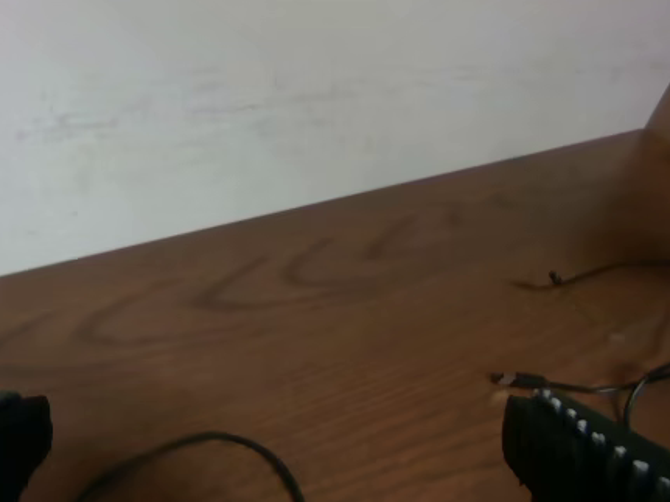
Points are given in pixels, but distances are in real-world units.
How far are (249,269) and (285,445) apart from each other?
200 mm

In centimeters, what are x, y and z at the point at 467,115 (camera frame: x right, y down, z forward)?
(17.4, -18.1, 69.5)

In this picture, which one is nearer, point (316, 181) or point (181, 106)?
point (181, 106)

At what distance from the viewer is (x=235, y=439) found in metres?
0.38

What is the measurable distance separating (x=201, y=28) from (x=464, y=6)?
31.0 cm

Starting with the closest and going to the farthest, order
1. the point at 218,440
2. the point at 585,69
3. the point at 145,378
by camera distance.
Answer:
the point at 218,440 → the point at 145,378 → the point at 585,69

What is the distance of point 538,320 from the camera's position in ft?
1.78

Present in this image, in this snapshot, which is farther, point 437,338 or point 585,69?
point 585,69

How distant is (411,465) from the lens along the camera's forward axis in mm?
393

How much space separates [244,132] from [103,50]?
0.534 feet

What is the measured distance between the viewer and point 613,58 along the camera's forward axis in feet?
2.62

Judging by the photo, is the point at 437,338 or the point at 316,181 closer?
the point at 437,338

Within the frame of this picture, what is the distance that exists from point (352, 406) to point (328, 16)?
1.195ft

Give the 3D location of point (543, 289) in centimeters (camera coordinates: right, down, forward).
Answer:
(22.6, 4.3, 58.2)

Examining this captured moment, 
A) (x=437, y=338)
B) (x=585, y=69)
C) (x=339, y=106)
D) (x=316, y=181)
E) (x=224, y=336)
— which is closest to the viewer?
(x=224, y=336)

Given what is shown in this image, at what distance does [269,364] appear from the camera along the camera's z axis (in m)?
0.44

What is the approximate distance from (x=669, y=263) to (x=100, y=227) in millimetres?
668

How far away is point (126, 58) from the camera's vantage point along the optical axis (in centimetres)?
40.8

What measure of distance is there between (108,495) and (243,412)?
0.372 ft

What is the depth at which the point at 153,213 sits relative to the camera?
20.44 inches

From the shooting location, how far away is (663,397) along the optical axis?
0.49 meters

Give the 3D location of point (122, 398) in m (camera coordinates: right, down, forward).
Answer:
(-0.171, 0.119, 0.390)

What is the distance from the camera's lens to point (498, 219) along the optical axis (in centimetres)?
68.0
